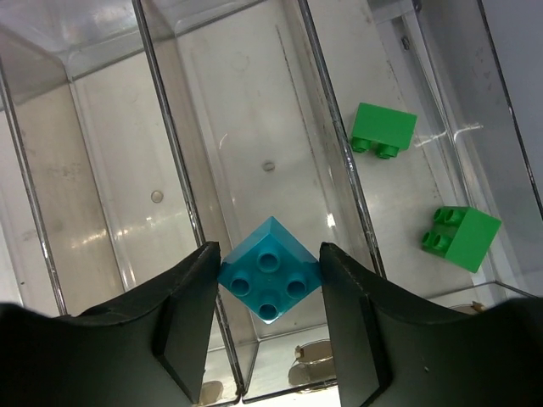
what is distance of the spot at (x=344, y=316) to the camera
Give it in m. 0.10
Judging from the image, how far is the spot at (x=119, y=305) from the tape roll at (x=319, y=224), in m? Not found.
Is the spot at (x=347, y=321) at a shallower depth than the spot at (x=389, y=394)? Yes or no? No.
